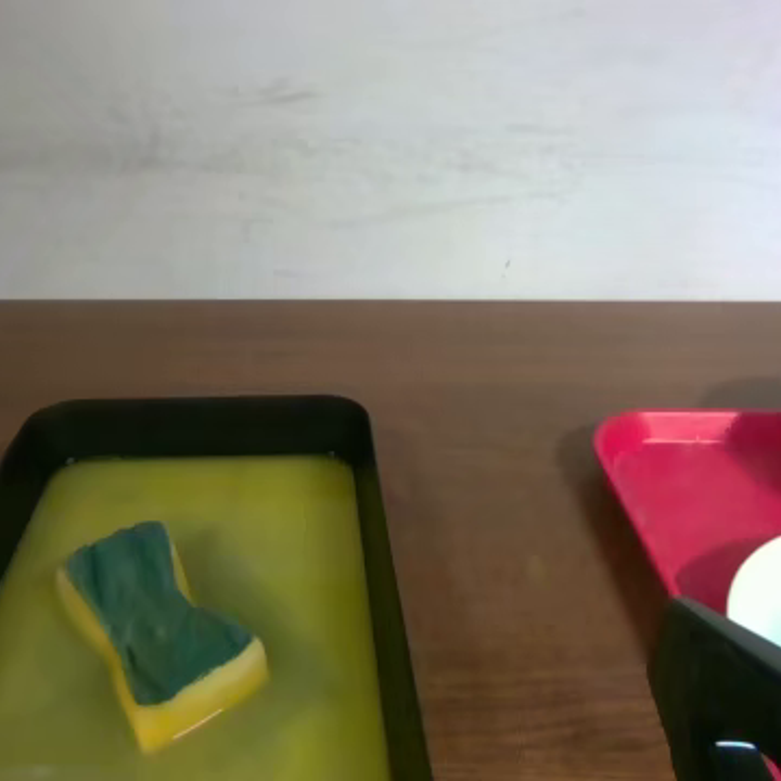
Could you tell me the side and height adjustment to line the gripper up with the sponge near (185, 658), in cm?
4.7 left, then 13.3 down
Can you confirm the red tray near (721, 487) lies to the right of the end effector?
Yes
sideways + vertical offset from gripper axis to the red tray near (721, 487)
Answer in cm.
22.9 right, then 14.7 down
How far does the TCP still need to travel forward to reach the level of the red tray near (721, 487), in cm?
25.8
